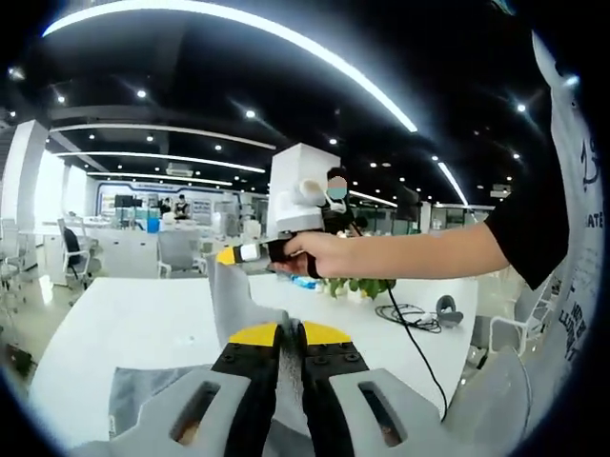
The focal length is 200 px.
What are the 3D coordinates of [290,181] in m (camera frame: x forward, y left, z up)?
(3.858, 0.137, 0.994)

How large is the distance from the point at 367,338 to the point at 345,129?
3.565m

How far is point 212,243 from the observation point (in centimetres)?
266.2

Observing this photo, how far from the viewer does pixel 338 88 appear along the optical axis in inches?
88.39

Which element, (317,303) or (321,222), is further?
(317,303)

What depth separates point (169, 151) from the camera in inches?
167.35

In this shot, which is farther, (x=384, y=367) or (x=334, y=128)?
(x=334, y=128)

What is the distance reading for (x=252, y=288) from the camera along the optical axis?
100.0 centimetres

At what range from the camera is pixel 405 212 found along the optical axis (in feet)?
6.875

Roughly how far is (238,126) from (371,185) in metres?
3.593

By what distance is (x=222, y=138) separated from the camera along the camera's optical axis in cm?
394.4

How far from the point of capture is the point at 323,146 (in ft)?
12.925

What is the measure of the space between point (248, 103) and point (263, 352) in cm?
343.2

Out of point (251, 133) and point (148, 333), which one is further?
point (251, 133)

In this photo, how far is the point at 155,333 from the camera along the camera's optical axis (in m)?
0.440

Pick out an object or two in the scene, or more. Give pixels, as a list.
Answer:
- towel [233,299]

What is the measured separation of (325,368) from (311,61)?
9.050ft

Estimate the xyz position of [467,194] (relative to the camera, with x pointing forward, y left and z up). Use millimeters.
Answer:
(4600, -5373, 1190)
